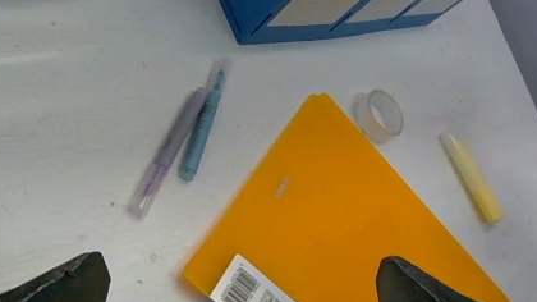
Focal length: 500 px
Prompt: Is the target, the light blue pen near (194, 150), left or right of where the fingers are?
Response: The answer is left.

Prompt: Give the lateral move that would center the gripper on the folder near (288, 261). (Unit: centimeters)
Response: It comes to 2.9 cm to the right.

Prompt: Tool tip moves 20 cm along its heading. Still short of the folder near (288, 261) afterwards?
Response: no

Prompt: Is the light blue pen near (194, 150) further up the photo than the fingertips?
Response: Yes.

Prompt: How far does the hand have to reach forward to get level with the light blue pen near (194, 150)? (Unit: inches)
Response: About 7.6 in, forward only.

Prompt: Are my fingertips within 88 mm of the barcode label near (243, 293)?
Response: no

